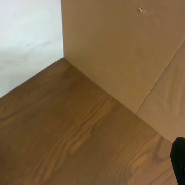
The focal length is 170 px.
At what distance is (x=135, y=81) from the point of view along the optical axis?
54.0cm

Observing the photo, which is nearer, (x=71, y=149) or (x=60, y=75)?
(x=71, y=149)

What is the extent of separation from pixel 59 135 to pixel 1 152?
196 millimetres

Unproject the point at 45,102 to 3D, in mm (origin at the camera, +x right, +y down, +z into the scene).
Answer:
(-185, 39, 643)

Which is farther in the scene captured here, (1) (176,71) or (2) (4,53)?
(2) (4,53)

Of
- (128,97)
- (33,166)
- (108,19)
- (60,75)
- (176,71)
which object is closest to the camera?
(176,71)

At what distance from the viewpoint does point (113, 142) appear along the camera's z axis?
22.90 inches

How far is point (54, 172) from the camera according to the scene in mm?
510

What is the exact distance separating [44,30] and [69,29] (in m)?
0.095

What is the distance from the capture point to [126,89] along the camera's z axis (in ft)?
1.955

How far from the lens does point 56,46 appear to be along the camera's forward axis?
70.1 centimetres

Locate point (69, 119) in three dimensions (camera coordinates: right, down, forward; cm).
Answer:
(-8.8, 9.8, 61.4)

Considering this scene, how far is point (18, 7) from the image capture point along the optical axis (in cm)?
46.1

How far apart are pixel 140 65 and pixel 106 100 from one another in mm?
229

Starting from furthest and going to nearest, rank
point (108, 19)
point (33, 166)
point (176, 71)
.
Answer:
point (33, 166) → point (108, 19) → point (176, 71)

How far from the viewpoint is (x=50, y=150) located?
1.784 feet

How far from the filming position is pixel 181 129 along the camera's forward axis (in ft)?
1.732

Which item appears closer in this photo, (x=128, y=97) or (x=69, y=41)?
(x=128, y=97)

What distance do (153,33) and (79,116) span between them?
1.220 ft

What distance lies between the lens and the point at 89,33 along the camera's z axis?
560mm

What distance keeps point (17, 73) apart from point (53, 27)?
0.733ft

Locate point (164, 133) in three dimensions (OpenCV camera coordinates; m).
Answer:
(0.248, 0.141, 0.595)

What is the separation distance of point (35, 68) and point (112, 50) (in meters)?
0.347
